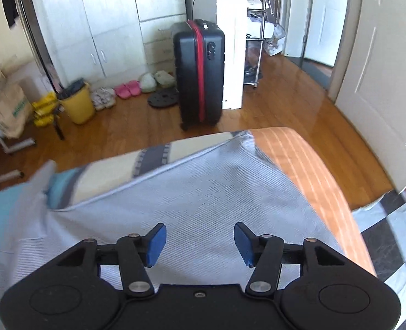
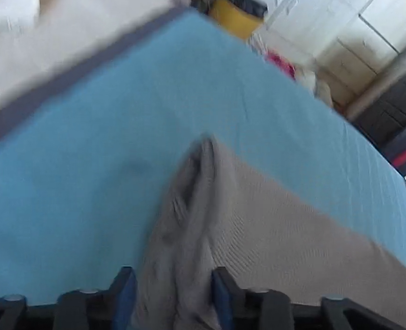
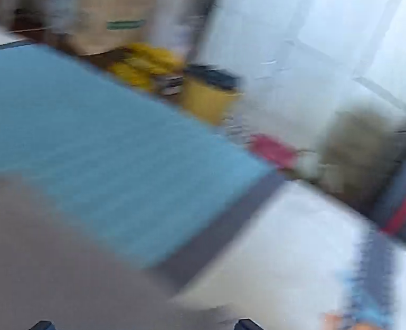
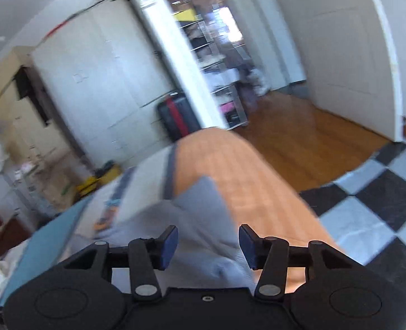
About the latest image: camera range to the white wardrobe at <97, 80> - 1597 millimetres
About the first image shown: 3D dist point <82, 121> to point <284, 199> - 1333 millimetres
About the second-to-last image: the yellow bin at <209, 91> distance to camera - 1553 millimetres
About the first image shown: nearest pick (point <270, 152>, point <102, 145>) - point <270, 152>
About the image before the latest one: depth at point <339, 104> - 1767 millimetres
